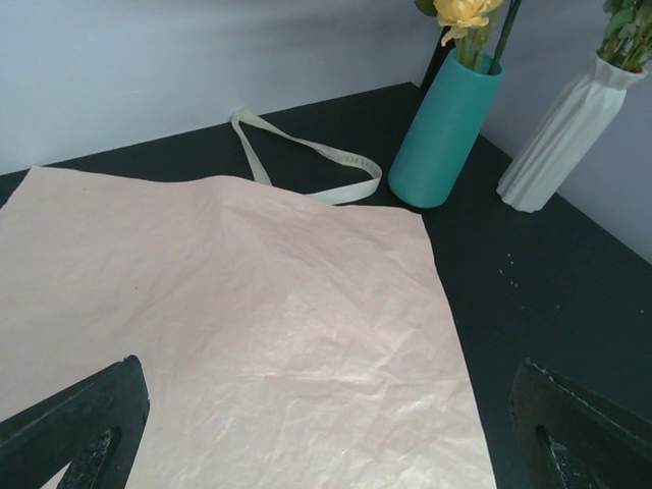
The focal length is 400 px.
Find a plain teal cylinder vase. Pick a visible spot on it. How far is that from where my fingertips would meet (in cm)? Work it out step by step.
Where the fingertips would meet: pixel (329, 384), depth ≈ 9.6 cm
Plain teal cylinder vase: pixel (446, 124), depth ≈ 50.7 cm
Ahead = object depth - fingertip depth = 50.7 - 9.6 = 41.1 cm
Right of the fingertips ≈ 15.2 cm
Down from the fingertips ≈ -18.9 cm
Straight-line distance = √(ahead² + right² + down²) = √(41.1² + 15.2² + (-18.9)²) = 47.7 cm
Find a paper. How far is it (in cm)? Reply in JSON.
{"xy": [283, 318], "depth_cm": 43.9}
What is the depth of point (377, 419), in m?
0.394
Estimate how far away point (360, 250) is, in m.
0.524
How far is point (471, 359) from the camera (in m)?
0.460
